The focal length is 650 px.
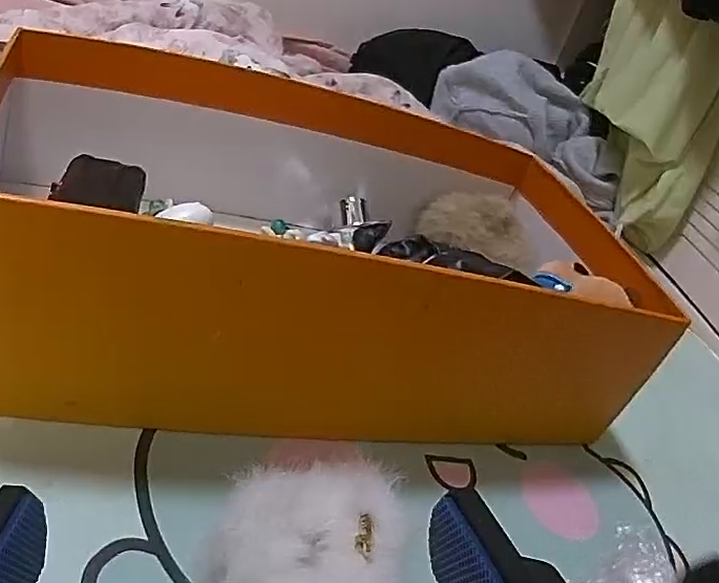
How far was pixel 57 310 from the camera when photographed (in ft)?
0.44

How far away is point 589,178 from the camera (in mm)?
1170

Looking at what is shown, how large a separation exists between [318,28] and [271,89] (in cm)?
123.9

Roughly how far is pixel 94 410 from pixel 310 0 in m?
1.36

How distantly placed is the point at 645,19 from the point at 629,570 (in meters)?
1.12

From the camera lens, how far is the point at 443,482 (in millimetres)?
200

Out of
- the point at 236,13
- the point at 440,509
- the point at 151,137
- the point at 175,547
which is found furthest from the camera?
the point at 236,13

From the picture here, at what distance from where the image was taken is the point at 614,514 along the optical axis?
224 mm

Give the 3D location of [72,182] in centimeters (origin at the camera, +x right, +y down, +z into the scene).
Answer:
(-8.6, -3.5, 18.2)

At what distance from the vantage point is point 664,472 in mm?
264

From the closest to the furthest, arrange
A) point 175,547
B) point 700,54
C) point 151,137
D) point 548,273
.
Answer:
1. point 175,547
2. point 151,137
3. point 548,273
4. point 700,54

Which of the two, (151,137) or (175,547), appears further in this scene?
(151,137)

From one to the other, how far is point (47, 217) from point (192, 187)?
136 millimetres

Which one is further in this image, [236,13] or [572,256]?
[236,13]

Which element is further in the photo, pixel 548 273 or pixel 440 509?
pixel 548 273

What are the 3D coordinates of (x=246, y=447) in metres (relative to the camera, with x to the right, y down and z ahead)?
(-0.032, 0.044, 0.177)

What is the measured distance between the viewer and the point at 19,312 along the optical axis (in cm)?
13.1

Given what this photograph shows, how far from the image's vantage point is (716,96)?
3.213 ft

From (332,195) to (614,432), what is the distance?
0.17m

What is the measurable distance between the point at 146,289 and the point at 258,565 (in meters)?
0.07

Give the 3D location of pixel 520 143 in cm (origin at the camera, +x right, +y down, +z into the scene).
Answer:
(32.5, -29.2, 123.4)

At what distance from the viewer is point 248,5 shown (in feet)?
3.86

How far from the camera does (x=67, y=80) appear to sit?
215 millimetres
